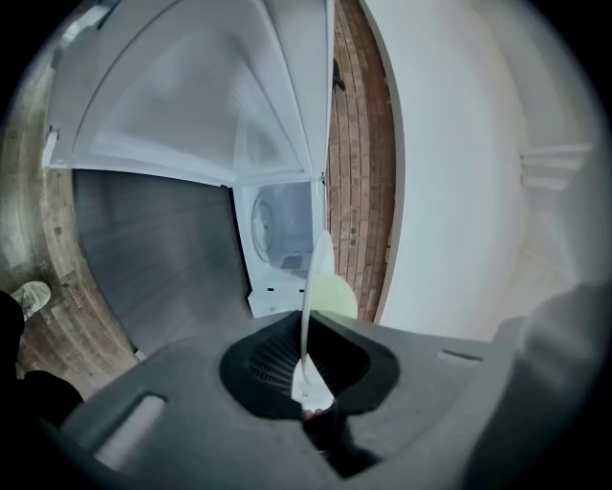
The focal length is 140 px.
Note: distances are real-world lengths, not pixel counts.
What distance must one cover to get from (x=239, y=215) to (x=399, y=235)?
0.778m

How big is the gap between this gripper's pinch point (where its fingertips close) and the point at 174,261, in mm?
262

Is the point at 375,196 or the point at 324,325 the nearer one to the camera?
the point at 324,325

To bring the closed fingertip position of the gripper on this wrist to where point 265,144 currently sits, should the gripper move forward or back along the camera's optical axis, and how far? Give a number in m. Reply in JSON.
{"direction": "forward", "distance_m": 0.044}

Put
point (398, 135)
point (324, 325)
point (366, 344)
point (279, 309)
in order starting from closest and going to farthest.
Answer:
point (366, 344) < point (324, 325) < point (279, 309) < point (398, 135)

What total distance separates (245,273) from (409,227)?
0.822m

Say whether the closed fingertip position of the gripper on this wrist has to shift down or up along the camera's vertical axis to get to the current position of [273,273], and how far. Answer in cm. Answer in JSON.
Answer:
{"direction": "down", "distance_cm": 4.7}

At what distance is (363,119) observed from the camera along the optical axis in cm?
64.3

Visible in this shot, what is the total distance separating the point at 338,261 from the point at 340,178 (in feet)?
1.687

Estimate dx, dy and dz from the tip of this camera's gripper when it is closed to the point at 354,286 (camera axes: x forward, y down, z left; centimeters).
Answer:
(86.9, 25.6, -33.6)

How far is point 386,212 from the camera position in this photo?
0.795 metres

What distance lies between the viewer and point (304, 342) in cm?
9.4

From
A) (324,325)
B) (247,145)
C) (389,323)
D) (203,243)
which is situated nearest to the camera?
(324,325)

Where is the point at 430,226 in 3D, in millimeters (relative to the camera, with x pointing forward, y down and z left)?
(667, -97, -707)

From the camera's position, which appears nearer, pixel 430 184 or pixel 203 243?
pixel 203 243

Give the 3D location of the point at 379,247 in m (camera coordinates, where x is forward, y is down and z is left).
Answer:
(0.867, 0.026, -0.468)

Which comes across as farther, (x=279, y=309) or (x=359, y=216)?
(x=359, y=216)

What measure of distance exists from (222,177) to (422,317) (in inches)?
56.14

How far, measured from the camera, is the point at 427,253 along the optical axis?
71.7cm

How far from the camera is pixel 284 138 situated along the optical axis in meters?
0.137

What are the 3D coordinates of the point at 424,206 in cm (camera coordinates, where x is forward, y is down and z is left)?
(64.1, -20.1, -63.8)

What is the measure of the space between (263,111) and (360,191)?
0.799 m

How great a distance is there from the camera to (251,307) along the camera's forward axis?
43.8 cm

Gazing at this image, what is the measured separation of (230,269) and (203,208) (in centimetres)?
18.3

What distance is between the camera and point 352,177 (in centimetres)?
75.6

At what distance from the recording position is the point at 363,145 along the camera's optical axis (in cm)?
69.4

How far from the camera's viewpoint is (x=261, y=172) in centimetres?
27.4
